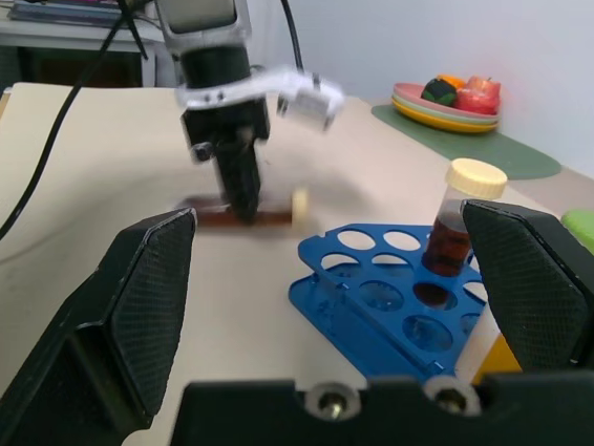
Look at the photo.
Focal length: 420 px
> In three-dimensional space, how far apart are the point at [479, 107] and the point at [523, 113]? Use a full sentence.
In the real scene, the point at [479, 107] and the point at [523, 113] are separated by 6.9 cm, point to point.
> How much distance separates the camera from the point at [405, 154]? Use a full sentence.
The point at [405, 154] sits 58.1 cm from the camera.
> From where the camera is, is the point at [479, 107] the more distant one compared to the point at [218, 301]?
Yes
> is the point at [523, 113] nearer to camera compared to the point at [308, 289]
No
> Camera distance of the point at [254, 115]? Use a full sentence.
Seen from the camera, the point at [254, 115] lies at a depth of 29.4 cm.
> If I'm looking through this camera, how far away is the point at [250, 207]? Use a full sentence.
The camera's distance to the point at [250, 207] comes out to 31.9 cm.
> Quick check: how far is the point at [250, 207] from the point at [308, 289]? Use a full sentence.
The vector from the point at [250, 207] to the point at [308, 289] has a length of 7.8 cm.
